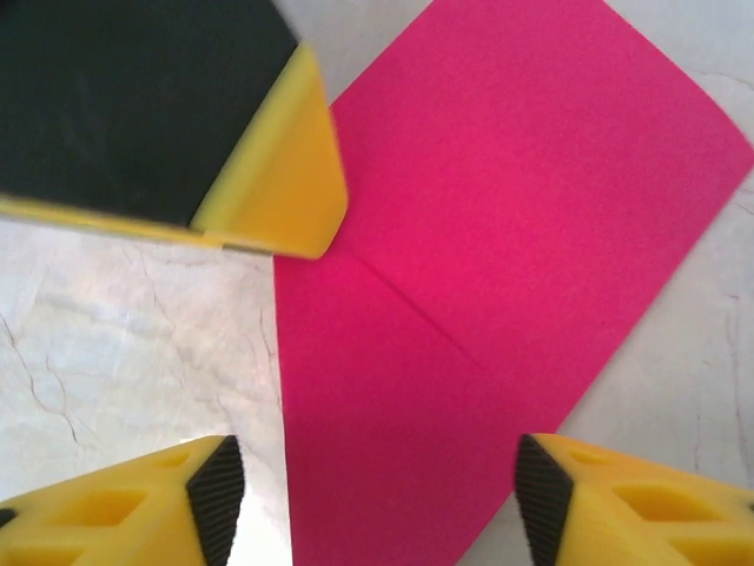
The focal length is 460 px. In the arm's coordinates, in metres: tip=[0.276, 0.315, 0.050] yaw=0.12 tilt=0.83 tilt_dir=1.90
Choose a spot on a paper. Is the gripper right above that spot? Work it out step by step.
Paper: pixel (495, 236)
Spot straight below the gripper: (407, 456)
Offset right in the picture ≈ 0.028 m
Offset up in the picture ≈ 0.060 m
Picture right, in the arm's axes = (cos(yaw), sin(yaw)) = (cos(0.12), sin(0.12)) = (0.993, 0.120)
Picture up, in the arm's axes = (-sin(yaw), cos(yaw)) = (-0.120, 0.993)
Move = offset right * picture right + offset up * picture up = 0.028 * (0.993, 0.120) + 0.060 * (-0.120, 0.993) = (0.021, 0.063) m
Target = tip + move = (0.276, 0.315) + (0.021, 0.063) = (0.297, 0.378) m
Distance to move = sqrt(0.021^2 + 0.063^2) = 0.066 m
Lined up (within 0.02 m)? 0.066 >= 0.02, so no
